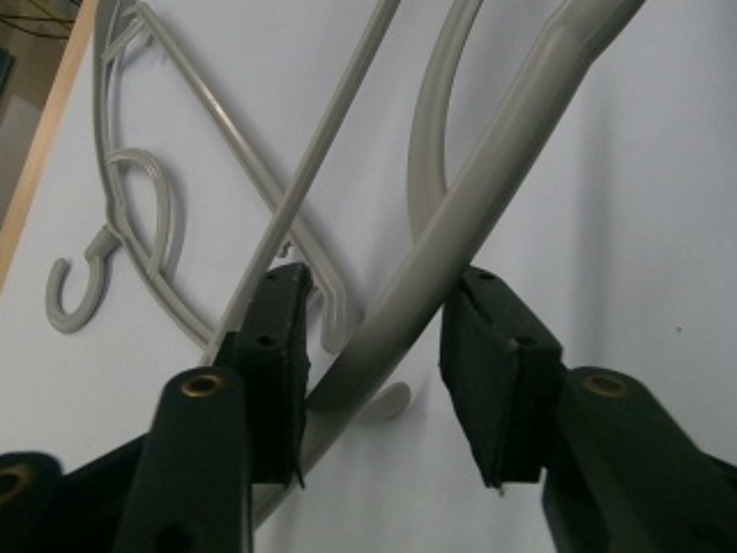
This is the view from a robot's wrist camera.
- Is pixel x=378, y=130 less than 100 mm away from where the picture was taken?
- No
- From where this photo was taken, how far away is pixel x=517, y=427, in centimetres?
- 7.8 cm
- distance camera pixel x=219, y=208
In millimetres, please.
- 274 mm
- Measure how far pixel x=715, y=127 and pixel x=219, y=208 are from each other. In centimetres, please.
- 22.1 cm
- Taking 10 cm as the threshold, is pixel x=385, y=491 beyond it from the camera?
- Yes
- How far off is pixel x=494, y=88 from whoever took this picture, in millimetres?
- 213 mm
